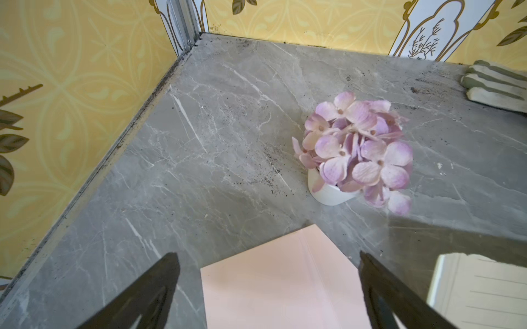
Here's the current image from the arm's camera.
How long is a straight line from the fingertips to the pot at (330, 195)? Roughly is fine.
=> Something like 12 cm.
